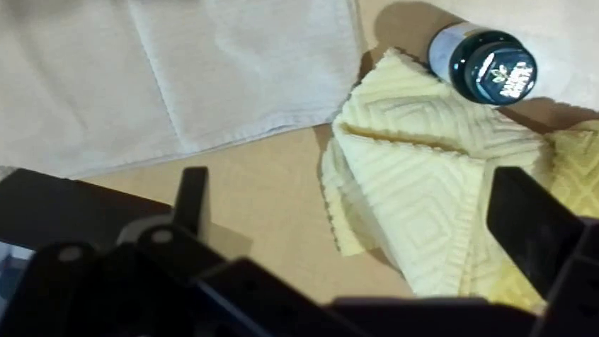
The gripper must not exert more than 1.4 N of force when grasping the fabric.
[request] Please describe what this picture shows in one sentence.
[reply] A black gripper is positioned above a tan surface on which there are pale yellow textured cloths, a large whitish cloth and a small dark bottle lying on its side.
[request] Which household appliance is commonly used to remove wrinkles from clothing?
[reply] A clothes iron
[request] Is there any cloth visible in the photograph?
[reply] Yes, there is cloth visible in the photograph.
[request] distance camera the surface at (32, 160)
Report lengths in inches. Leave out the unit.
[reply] 18.4
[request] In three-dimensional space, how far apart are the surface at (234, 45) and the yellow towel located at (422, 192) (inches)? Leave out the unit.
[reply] 7.4
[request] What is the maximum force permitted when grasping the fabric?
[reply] The maximum permitted force is 1.4 N.
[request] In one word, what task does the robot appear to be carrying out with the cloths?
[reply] Folding
